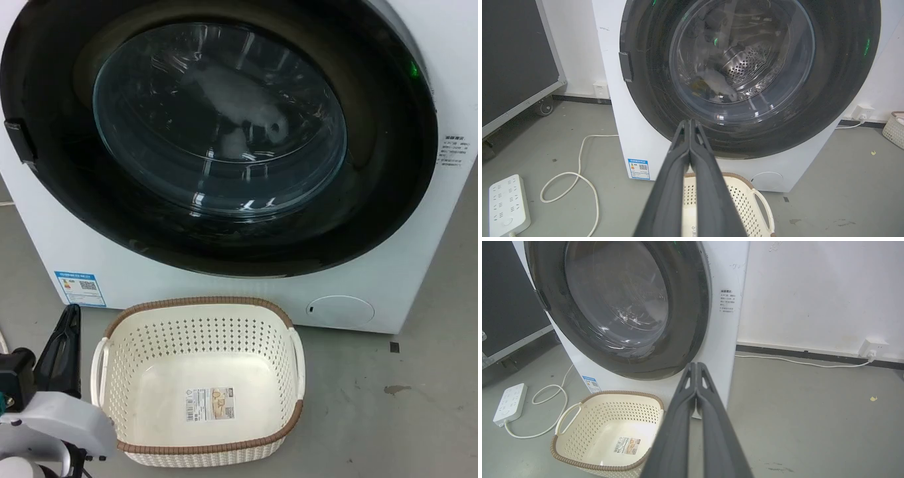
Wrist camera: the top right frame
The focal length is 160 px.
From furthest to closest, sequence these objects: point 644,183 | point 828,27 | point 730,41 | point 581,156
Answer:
1. point 581,156
2. point 644,183
3. point 730,41
4. point 828,27

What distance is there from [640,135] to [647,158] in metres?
0.101

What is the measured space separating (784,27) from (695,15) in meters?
0.185

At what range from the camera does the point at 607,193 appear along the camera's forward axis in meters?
0.584

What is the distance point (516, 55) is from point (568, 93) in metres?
0.405

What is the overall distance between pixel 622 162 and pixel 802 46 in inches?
29.30

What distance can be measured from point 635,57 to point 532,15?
0.885m

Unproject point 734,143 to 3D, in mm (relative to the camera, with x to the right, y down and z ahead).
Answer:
(111, 76, 420)

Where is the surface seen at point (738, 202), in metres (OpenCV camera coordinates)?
(0.149, 0.280, 0.512)

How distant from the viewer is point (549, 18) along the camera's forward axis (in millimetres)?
833

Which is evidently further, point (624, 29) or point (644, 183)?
point (644, 183)

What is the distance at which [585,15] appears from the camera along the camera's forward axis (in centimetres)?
82.1

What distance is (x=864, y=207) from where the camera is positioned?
0.586 metres

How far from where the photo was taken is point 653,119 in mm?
405

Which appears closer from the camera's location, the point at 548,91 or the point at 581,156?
the point at 581,156

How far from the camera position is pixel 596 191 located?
0.586 m

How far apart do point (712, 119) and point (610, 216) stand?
46.5 centimetres

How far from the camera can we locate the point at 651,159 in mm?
536

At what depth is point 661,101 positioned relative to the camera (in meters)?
0.384

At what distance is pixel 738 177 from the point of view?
19.74 inches

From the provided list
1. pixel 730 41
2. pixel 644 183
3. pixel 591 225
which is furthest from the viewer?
pixel 644 183

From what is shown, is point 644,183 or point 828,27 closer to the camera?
point 828,27

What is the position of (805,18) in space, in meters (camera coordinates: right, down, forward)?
(0.210, -0.180, 0.286)
